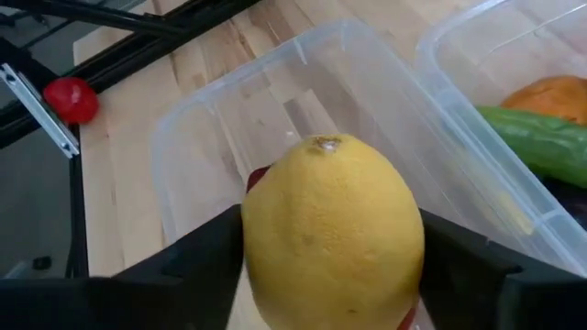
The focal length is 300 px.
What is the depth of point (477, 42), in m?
0.36
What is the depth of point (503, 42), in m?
0.35
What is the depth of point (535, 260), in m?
0.07
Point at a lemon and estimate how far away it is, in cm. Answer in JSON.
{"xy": [330, 247], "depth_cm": 7.5}
